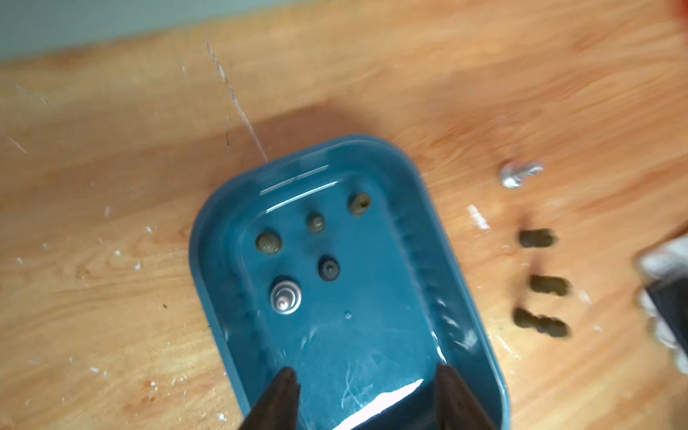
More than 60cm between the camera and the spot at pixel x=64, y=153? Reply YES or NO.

NO

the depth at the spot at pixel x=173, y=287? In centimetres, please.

Approximately 25.2cm

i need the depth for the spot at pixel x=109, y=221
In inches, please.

Approximately 9.9in

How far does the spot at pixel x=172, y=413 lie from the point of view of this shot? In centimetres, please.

Approximately 24.0cm

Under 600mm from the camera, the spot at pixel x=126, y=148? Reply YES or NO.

YES

